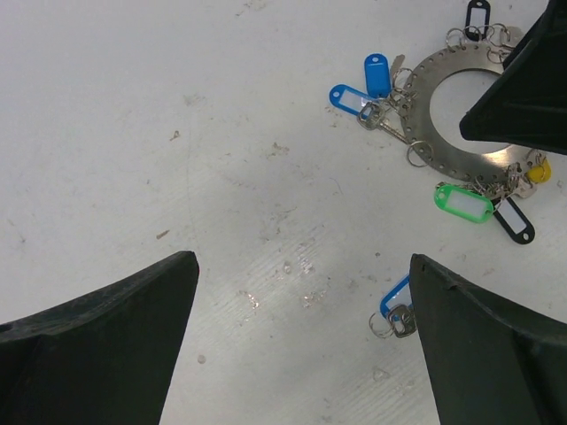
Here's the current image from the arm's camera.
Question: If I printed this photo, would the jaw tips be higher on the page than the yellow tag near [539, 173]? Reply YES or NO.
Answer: NO.

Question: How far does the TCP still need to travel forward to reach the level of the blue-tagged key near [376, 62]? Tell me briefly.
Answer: Approx. 26.0 cm.

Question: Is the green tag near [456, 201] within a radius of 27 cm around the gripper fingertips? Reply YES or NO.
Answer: YES.

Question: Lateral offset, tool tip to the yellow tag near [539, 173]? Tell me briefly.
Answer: 19.8 cm right.

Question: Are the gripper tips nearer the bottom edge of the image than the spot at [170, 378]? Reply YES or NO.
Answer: NO.

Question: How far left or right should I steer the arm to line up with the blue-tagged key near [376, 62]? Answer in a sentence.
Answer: It's 5.9 cm right.

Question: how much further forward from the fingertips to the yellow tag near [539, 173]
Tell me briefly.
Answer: Around 15.9 cm to go.

